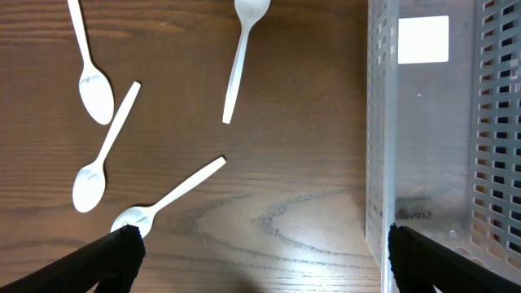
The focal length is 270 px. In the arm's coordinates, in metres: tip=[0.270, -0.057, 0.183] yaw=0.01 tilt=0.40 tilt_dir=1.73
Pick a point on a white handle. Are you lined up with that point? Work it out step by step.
White handle: at (127, 102)
Spot straight below the gripper: (272, 167)
Gap right in the image ≈ -0.164 m
Gap up in the image ≈ 0.070 m
Image right, in the arm's axes = (cos(yaw), sin(yaw)) = (cos(0.01), sin(0.01)) = (1.000, 0.010)
Image up, in the arm's axes = (-sin(yaw), cos(yaw)) = (-0.010, 1.000)
Move = gap right * image right + gap up * image up = -0.164 * (1.000, 0.010) + 0.070 * (-0.010, 1.000) = (-0.165, 0.068) m
Target = tip + move = (0.270, -0.057) + (-0.165, 0.068) = (0.105, 0.011) m
Distance to move = sqrt((-0.165)^2 + 0.068^2) = 0.178 m
Lined up (within 0.02 m)? 0.178 >= 0.02, so no
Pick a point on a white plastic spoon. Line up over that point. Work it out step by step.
White plastic spoon: at (96, 94)
Spot straight below the gripper: (272, 167)
Gap right in the image ≈ -0.200 m
Gap up in the image ≈ 0.078 m
Image right, in the arm's axes = (cos(yaw), sin(yaw)) = (cos(0.01), sin(0.01)) = (1.000, 0.010)
Image up, in the arm's axes = (-sin(yaw), cos(yaw)) = (-0.010, 1.000)
Move = gap right * image right + gap up * image up = -0.200 * (1.000, 0.010) + 0.078 * (-0.010, 1.000) = (-0.201, 0.076) m
Target = tip + move = (0.270, -0.057) + (-0.201, 0.076) = (0.069, 0.019) m
Distance to move = sqrt((-0.201)^2 + 0.076^2) = 0.215 m
Lined up before the move (within 0.02 m)? 0.215 >= 0.02, so no
